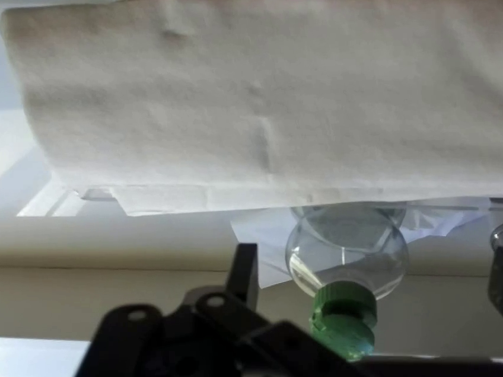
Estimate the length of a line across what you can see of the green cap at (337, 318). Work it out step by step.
Real size ≈ 2.9 cm
Endpoints: (311, 316), (375, 323)
Apparent size = √((375 − 311)² + (323 − 316)²) = 64 px
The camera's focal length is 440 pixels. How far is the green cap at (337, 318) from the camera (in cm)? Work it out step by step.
Depth = focal length × real size ÷ apparent size = 440 × 2.9 ÷ 64 = 19.9 cm
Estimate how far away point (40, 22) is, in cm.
17.2
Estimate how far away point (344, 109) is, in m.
0.17
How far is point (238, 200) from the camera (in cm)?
20.9
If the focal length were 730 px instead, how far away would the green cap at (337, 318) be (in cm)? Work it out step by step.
Depth = focal length × real size ÷ apparent size = 730 × 2.9 ÷ 64 = 33.1 cm
